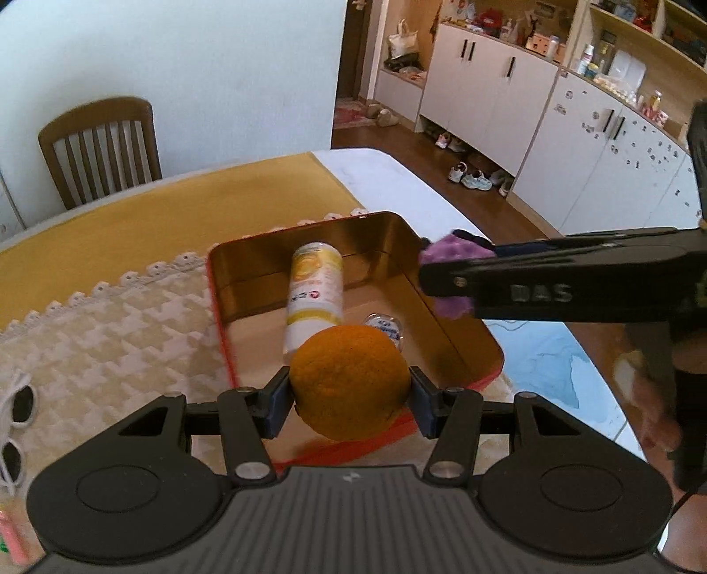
Prompt: What depth would a depth sensor at the camera report for the spot at x=423, y=557?
Response: 3.8 centimeters.

Prompt: In terms of distance from the camera, by what margin does the spot at x=321, y=312 exceed the orange near x=349, y=382?
Response: 12.1 centimeters.

Prompt: Work out how far the cream mat near x=110, y=335 is from the spot at x=417, y=62.
Response: 307.0 centimeters.

Prompt: What's the length of the vector from the yellow-and-white can near x=314, y=293 to the spot at x=321, y=312?
Response: 1.7 centimeters.

Prompt: In this picture, how far from the camera is the yellow-and-white can near x=314, y=293?
Response: 24.9 centimeters.

Prompt: The spot at x=314, y=109 is it farther from camera than the cream mat near x=110, y=335? Yes or no?
Response: Yes.

